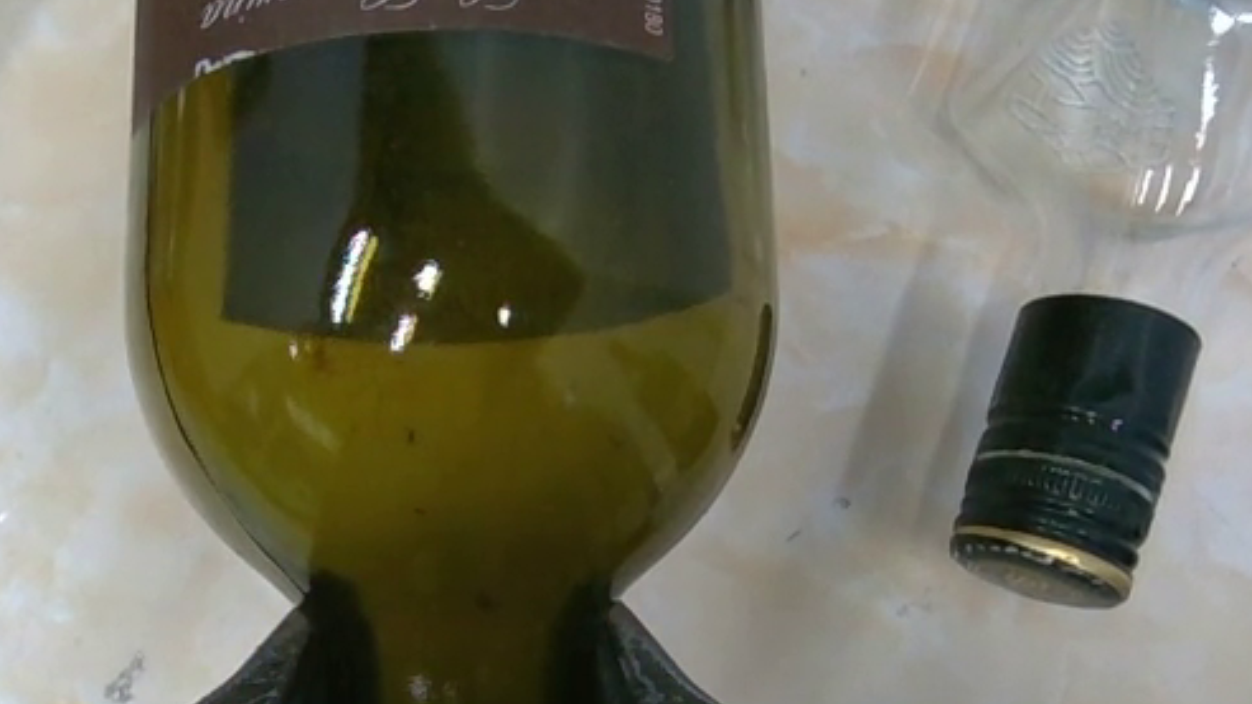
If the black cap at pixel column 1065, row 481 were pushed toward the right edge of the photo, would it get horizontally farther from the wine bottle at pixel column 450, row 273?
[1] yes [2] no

1

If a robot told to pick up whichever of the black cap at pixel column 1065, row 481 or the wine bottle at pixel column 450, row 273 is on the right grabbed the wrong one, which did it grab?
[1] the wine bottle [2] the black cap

1

